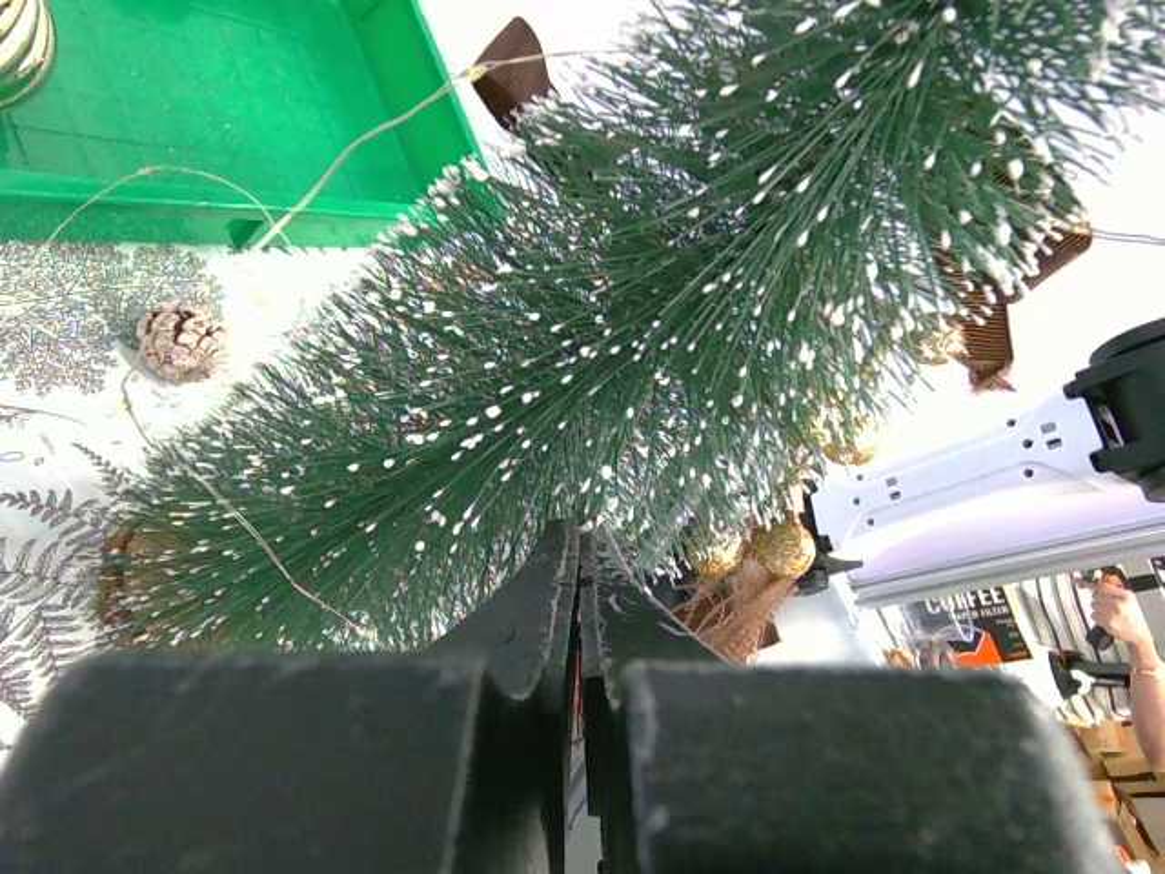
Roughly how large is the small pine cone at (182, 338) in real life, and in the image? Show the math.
Actual span ≈ 4.1 cm
Edge pixels: (182, 303), (182, 383)
Apparent span = 383 − 303 = 80 px
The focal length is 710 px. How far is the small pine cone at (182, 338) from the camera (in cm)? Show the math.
Depth = focal length × actual span ÷ apparent span = 710 × 4.1 ÷ 80 = 36.4 cm
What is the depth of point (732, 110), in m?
0.143
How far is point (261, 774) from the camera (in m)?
0.031
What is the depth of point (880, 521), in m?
0.508
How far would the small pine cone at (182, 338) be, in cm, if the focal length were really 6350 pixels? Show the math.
Depth = focal length × actual span ÷ apparent span = 6350 × 4.1 ÷ 80 = 325.4 cm
